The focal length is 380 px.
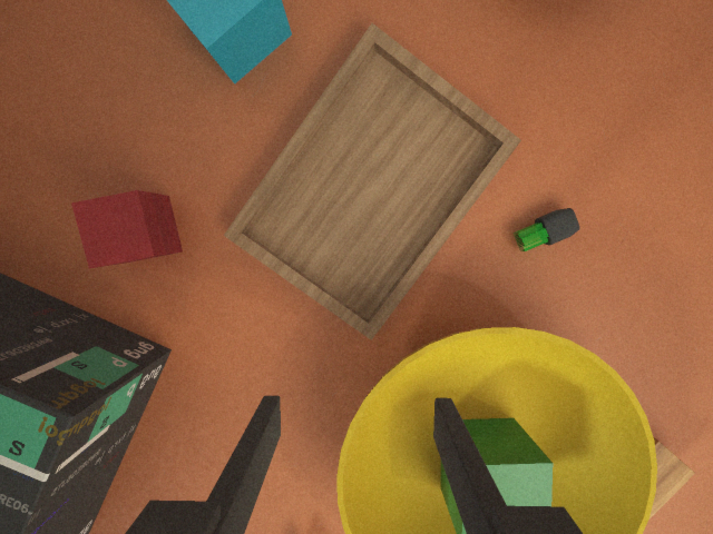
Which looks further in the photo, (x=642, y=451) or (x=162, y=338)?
(x=162, y=338)

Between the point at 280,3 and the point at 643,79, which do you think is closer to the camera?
the point at 280,3

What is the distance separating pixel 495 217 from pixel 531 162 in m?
0.038

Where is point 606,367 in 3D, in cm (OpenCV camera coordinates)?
(12.2, 4.9, 18.5)

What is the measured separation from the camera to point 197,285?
0.227m

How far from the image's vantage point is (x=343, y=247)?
0.223 meters

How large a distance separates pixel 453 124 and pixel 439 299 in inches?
4.05

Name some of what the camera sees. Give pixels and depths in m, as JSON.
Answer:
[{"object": "cube", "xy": [507, 465], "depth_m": 0.188}, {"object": "plug", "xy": [548, 229], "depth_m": 0.215}, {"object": "block", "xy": [126, 228], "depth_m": 0.190}, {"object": "bowl", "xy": [499, 385], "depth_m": 0.232}, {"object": "tray", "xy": [372, 183], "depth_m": 0.219}]

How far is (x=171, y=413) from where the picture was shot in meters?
0.235

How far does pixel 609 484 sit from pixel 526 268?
12.7cm

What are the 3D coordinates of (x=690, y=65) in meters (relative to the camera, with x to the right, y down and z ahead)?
(0.193, -0.117, 0.219)

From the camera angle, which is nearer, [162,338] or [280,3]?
[280,3]

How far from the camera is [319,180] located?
0.219m

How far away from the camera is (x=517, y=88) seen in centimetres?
21.8

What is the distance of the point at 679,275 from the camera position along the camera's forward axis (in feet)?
0.759

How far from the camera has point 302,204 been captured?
220 mm

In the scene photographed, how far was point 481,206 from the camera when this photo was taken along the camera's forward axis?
8.86 inches

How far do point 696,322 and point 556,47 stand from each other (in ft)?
0.615
